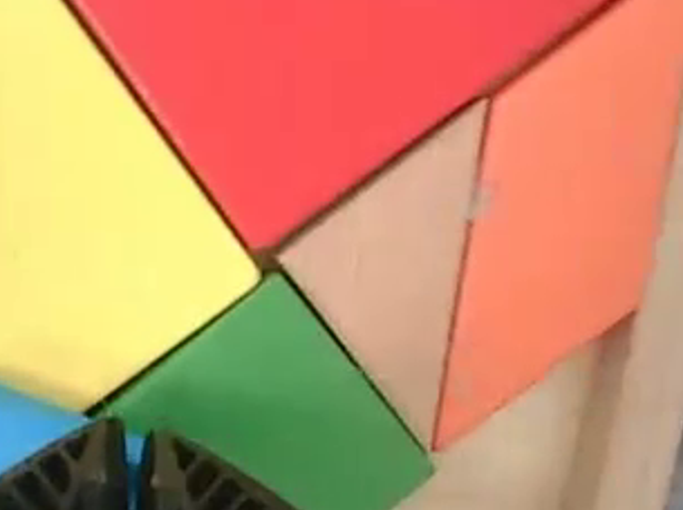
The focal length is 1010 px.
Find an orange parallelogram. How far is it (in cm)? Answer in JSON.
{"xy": [567, 206], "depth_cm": 13.9}
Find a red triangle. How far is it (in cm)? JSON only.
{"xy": [298, 27], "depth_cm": 13.3}
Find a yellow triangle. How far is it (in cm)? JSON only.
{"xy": [7, 229], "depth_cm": 13.4}
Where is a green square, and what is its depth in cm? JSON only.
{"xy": [276, 397], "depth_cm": 13.9}
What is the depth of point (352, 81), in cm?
13.5
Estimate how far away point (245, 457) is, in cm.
13.9
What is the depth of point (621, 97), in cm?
13.8
